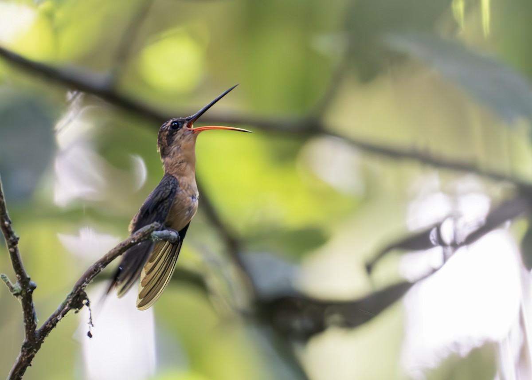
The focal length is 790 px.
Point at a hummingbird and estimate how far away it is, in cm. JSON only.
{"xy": [165, 210], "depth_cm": 38.4}
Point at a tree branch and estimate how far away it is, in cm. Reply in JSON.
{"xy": [70, 298], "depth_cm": 32.7}
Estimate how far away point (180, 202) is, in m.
0.388
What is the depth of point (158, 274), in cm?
39.8
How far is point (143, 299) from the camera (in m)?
0.396
